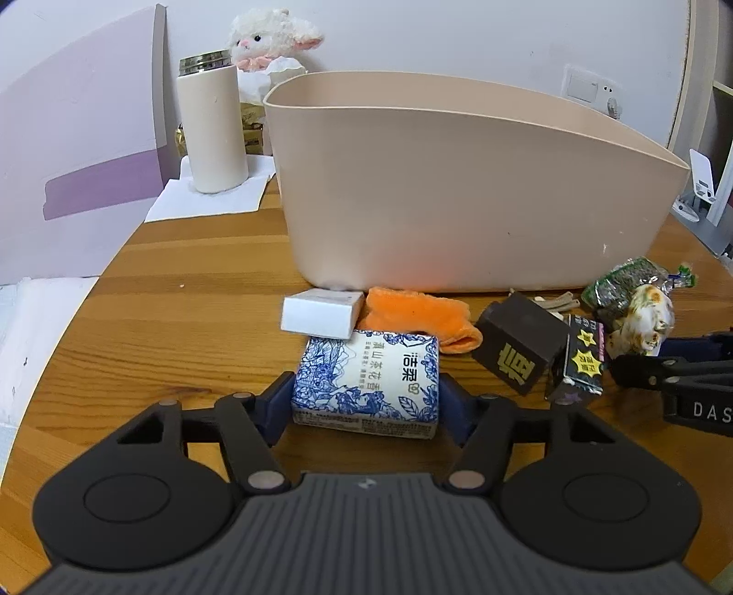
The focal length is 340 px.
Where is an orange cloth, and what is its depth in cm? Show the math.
Pixel: (393, 311)
Opposite edges: (365, 302), (481, 335)
Span in pixels = √((481 - 365)² + (335 - 302)²) = 121 px
Physical span ≈ 6.2 cm
Distance from the camera = focal length · physical span / span in pixels = 340 · 6.2 / 121 = 17.4 cm
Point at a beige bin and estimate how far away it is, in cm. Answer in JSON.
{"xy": [426, 182], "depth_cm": 15.2}
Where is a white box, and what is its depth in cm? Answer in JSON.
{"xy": [314, 312], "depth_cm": 14.8}
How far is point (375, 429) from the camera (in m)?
0.143
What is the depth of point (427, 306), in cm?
17.3
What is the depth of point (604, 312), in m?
0.183
